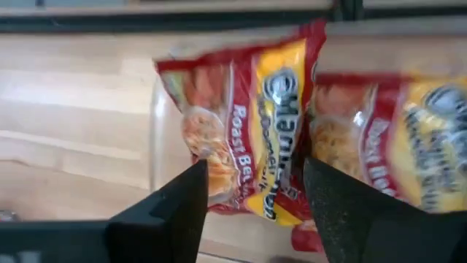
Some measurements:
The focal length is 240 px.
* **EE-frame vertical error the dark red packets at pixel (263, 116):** Up 0.012m.
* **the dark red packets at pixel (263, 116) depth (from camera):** 0.150m.
